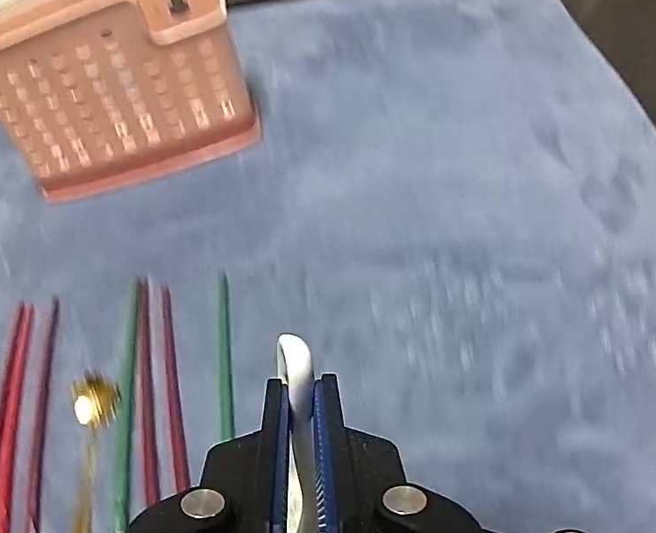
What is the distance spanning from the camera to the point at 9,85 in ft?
1.025

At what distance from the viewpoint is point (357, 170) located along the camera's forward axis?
365mm

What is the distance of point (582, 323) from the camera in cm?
26.7

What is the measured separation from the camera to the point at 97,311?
324 millimetres

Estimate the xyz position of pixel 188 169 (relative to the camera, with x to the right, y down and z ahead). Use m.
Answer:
(-0.105, -0.073, 0.395)

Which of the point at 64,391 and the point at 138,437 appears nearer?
the point at 138,437

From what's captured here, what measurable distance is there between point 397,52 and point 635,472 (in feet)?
1.242

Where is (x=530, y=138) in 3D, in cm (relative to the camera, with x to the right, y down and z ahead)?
(14.4, -9.0, 36.0)

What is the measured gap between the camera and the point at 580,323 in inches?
10.53

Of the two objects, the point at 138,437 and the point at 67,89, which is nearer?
the point at 138,437

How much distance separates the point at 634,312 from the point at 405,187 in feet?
0.538

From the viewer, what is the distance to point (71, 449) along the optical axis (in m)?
0.268

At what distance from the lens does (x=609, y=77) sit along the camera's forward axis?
0.393 metres

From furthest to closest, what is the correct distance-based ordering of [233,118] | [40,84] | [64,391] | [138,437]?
[233,118]
[40,84]
[64,391]
[138,437]

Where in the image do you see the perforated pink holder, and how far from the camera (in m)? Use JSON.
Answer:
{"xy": [114, 95], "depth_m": 0.339}

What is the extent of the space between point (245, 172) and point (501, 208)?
179 millimetres

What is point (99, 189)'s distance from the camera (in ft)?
1.300

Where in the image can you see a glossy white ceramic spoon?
(295, 366)

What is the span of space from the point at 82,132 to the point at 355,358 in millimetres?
253
